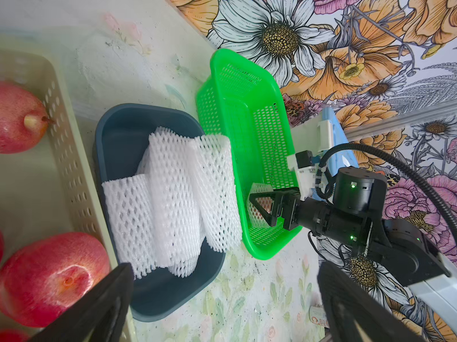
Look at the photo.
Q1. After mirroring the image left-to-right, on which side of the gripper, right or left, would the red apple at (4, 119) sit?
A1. right

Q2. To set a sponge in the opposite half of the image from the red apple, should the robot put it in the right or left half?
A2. right

